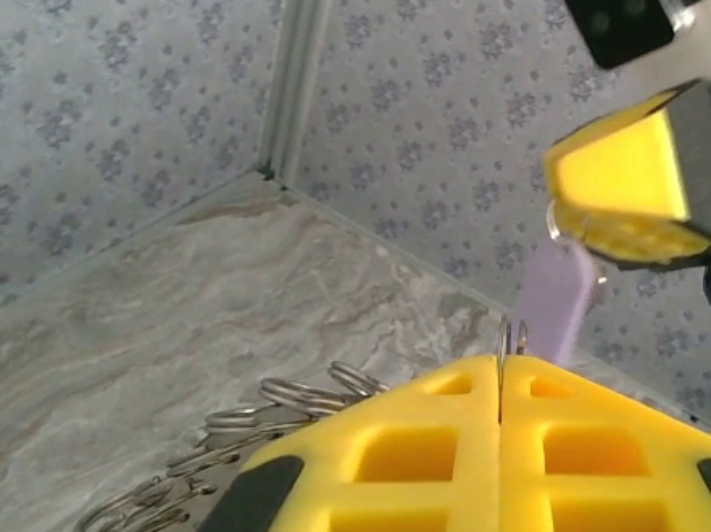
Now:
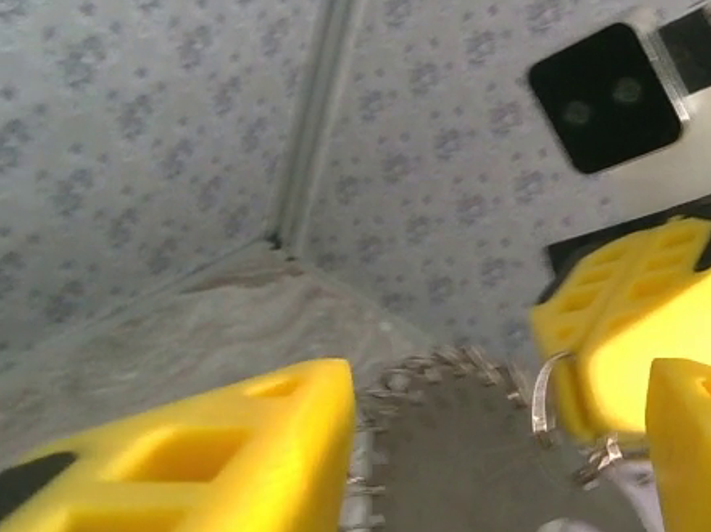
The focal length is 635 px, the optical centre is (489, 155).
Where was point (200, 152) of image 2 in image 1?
[188, 82]
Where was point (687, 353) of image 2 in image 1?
moved
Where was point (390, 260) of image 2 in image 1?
[384, 187]
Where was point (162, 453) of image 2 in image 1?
on the gripper
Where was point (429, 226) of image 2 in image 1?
[422, 152]
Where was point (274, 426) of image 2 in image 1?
on the gripper
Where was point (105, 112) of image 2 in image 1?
[88, 40]
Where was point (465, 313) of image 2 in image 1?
[459, 236]
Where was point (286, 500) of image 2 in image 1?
on the gripper
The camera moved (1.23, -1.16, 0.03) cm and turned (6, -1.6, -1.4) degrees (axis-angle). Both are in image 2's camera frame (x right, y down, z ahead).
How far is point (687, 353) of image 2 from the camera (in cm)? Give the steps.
Match in image 1: it moved, so can't triangulate
Depth ≈ 12.5 cm
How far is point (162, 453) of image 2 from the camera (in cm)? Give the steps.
Match in image 1: it moves with the camera, so can't triangulate
Depth ≈ 7.0 cm
